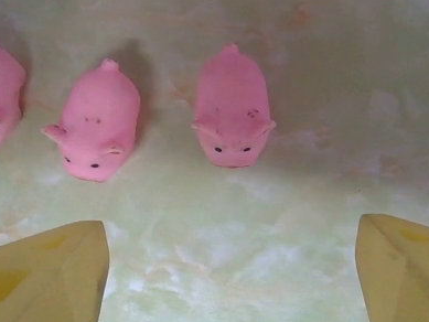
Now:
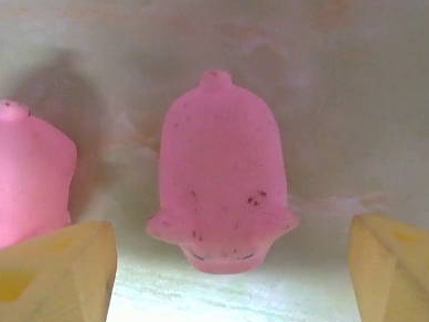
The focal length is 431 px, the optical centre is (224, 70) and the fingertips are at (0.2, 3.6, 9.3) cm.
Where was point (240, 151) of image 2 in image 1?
[244, 87]
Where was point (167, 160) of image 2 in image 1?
[201, 92]
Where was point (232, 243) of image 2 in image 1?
[238, 137]
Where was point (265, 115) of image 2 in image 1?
[258, 70]
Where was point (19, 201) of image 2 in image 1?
[114, 116]
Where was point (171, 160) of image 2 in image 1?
[204, 91]
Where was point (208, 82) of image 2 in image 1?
[226, 50]
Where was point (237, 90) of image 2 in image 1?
[242, 56]
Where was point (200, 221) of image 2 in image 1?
[220, 124]
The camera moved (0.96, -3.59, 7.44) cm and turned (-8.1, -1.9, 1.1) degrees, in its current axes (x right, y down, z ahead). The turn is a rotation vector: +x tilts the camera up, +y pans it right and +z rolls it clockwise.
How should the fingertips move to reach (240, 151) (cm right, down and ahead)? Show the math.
In image 1: (244, 87)
Lens distortion: small
Without the rotation = (244, 87) rotated by (8.1, 1.9, -1.1) degrees = (258, 25)
Shift in y = 25 - 151 = -126 px
Pixels from centre = 25 - 70 = -45 px
Depth = (focal length * move down - pixels from centre * move ahead) / shift = (431 * (-3.59) - (-45) * 7.44) / (-126) = (-1547.29 - (-334.8)) / (-126) = -1212.49 / (-126) = 9.6 cm
Right of the camera = (x - centre x) * depth / focal length = (240 - 224) * 9.6 / 431 = 0.4 cm
Down from the camera = (y - centre y) * depth / focal length = (151 - 70) * 9.6 / 431 = 1.8 cm
Offset = (right, down, depth) - fingertips = (0.4, 1.8, 9.6) - (0.2, 3.6, 9.3) = (0.2, -1.8, 0.3) cm
Is that point where the fingertips would close? maybe
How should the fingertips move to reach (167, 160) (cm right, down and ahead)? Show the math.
In image 1: (201, 92)
Lens distortion: small
Without the rotation = (201, 92) rotated by (8.1, 1.9, -1.1) degrees = (215, 31)
Shift in y = 31 - 160 = -129 px
Pixels from centre = 31 - 70 = -39 px
Depth = (focal length * move down - pixels from centre * move ahead) / shift = (431 * (-3.59) - (-39) * 7.44) / (-129) = (-1547.29 - (-290.16)) / (-129) = -1257.13 / (-129) = 9.7 cm
Right of the camera = (x - centre x) * depth / focal length = (167 - 224) * 9.7 / 431 = -1.3 cm
Down from the camera = (y - centre y) * depth / focal length = (160 - 70) * 9.7 / 431 = 2.0 cm
Offset = (right, down, depth) - fingertips = (-1.3, 2.0, 9.7) - (0.2, 3.6, 9.3) = (-1.5, -1.6, 0.4) cm
Is that point where the fingertips would close? maybe
